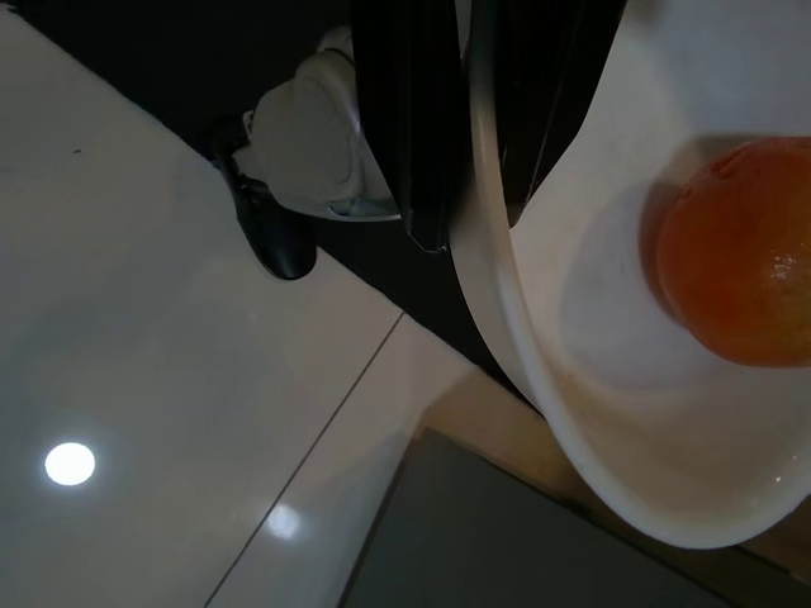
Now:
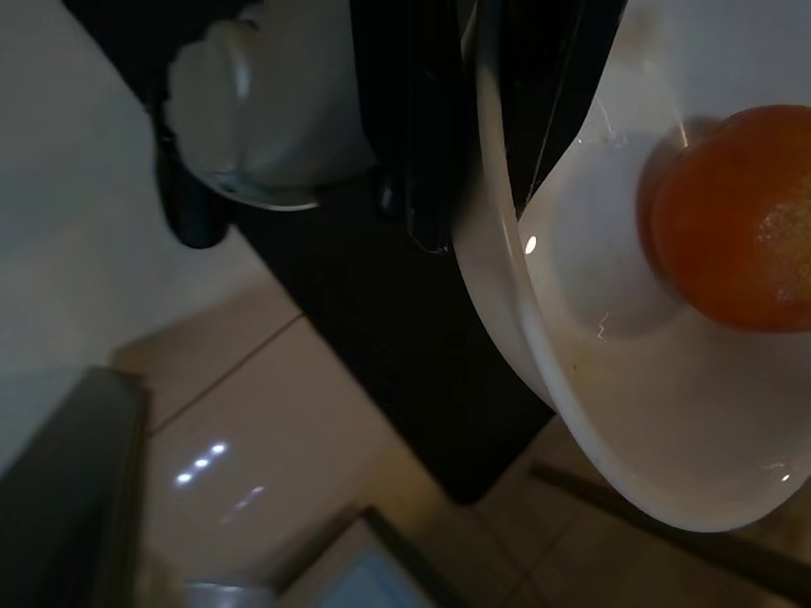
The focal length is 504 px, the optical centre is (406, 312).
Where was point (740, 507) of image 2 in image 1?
on the gripper
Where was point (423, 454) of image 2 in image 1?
hidden
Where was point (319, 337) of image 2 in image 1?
[426, 327]
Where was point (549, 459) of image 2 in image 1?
hidden
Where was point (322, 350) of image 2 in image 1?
[432, 338]
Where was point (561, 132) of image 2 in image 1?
on the gripper
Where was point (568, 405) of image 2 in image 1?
on the gripper
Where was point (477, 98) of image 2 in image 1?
on the gripper
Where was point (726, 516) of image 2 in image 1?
on the gripper
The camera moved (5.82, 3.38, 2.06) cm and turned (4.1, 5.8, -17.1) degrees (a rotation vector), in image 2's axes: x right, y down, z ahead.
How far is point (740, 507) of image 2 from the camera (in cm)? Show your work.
Match in image 1: it moves with the camera, so can't triangulate
Depth ≈ 10.0 cm
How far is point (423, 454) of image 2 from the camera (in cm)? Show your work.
Match in image 1: hidden, so can't triangulate
Depth ≈ 77.3 cm
